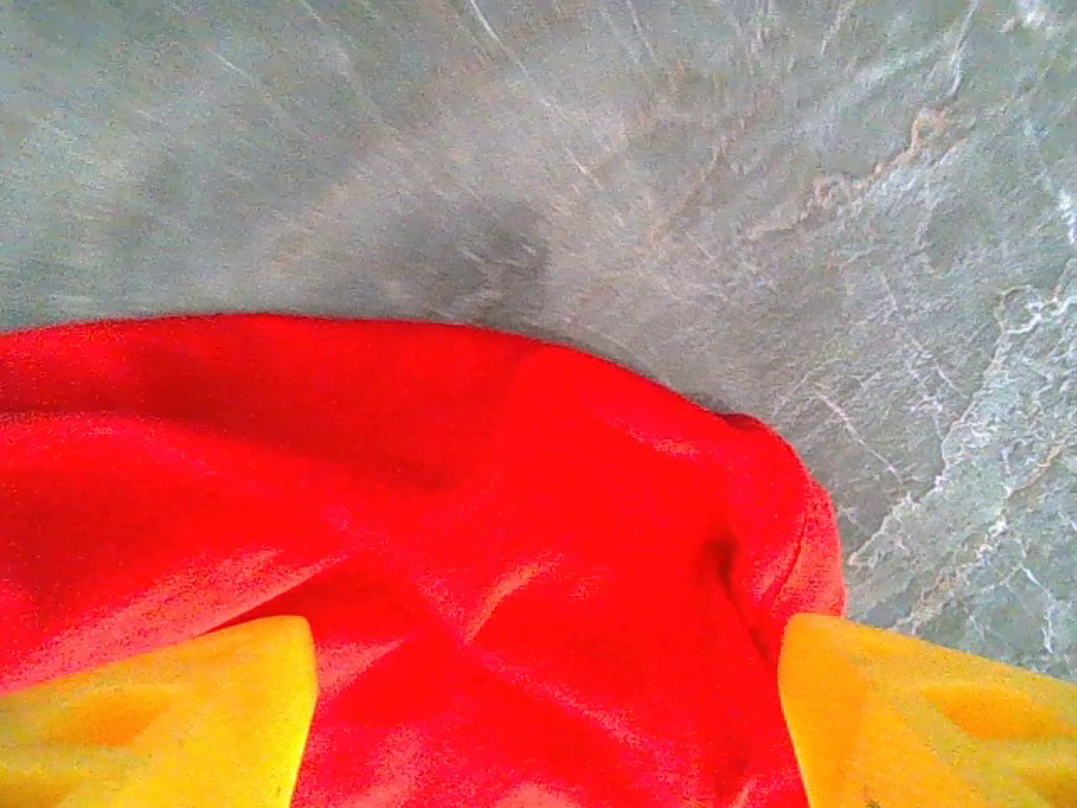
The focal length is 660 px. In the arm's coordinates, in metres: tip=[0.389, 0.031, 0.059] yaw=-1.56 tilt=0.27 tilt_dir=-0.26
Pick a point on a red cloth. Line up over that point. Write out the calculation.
Red cloth: at (547, 564)
Going straight down, the gripper lands at: (532, 537)
Gap right in the picture ≈ 0.003 m
Gap up in the picture ≈ -0.007 m
Picture right, in the arm's axes = (cos(yaw), sin(yaw)) = (cos(-1.56), sin(-1.56)) = (0.011, -1.000)
Picture up, in the arm's axes = (-sin(yaw), cos(yaw)) = (1.000, 0.011)
Move = gap right * picture right + gap up * picture up = 0.003 * (0.011, -1.000) + (-0.007) * (1.000, 0.011) = (-0.007, -0.003) m
New position = tip + move = (0.389, 0.031) + (-0.007, -0.003) = (0.382, 0.028) m
Distance to move = sqrt((-0.007)^2 + (-0.003)^2) = 0.008 m
Lined up already (within 0.02 m)? 0.008 < 0.02, so yes
